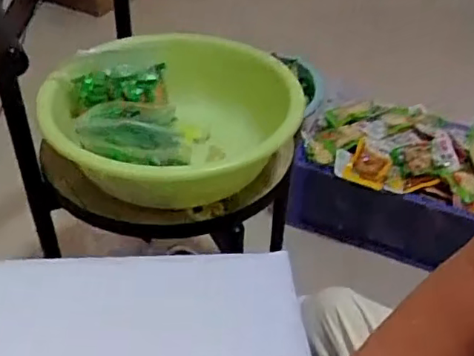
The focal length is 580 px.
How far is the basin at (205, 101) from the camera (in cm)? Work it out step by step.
Edges: (35, 113), (304, 113)
Physical size: about 37.9 cm
Size in the image = 304 - 35 = 269 px
Distance = focal length * physical size / size in the image = 580 * 37.9 / 269 = 81.7 cm
